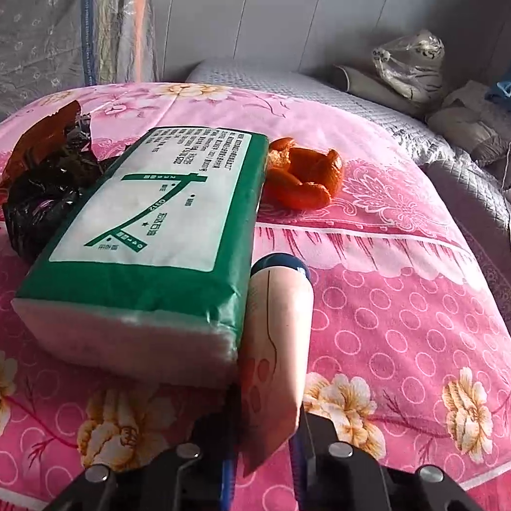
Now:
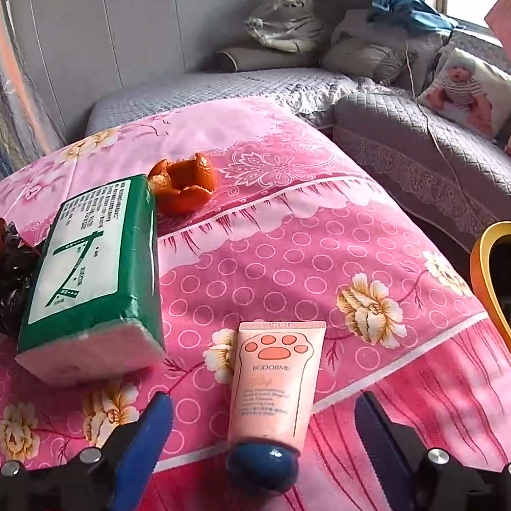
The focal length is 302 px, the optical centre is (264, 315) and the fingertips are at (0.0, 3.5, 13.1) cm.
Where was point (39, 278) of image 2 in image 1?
[90, 201]
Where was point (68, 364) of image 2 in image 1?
[88, 343]
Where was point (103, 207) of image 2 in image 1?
[211, 150]
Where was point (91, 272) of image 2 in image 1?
[175, 226]
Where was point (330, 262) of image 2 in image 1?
[443, 343]
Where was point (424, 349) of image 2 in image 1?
[498, 472]
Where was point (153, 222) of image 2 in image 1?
[258, 200]
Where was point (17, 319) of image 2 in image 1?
[39, 241]
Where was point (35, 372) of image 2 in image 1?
[33, 330]
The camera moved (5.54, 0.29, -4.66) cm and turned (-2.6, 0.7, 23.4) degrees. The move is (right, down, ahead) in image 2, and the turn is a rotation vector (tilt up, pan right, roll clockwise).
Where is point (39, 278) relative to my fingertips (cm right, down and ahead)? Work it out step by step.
Match in image 1: (90, 201)
Lens distortion: too large to triangulate
Depth by eye ≈ 15.1 cm
Right of the camera ≈ -14.3 cm
Down from the camera ≈ -2.4 cm
From the fingertips = (right, down, depth) - fingertips = (-14.3, -2.4, 15.1) - (0.0, 3.5, 13.1) = (-14.3, -5.9, 2.0) cm
Between the fingers? no
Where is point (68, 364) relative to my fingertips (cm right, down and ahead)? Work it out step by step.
Match in image 1: (88, 343)
Lens distortion: too large to triangulate
Depth by eye ≈ 14.3 cm
Right of the camera ≈ -11.1 cm
Down from the camera ≈ 2.7 cm
From the fingertips = (right, down, depth) - fingertips = (-11.1, 2.7, 14.3) - (0.0, 3.5, 13.1) = (-11.1, -0.8, 1.2) cm
Between the fingers? no
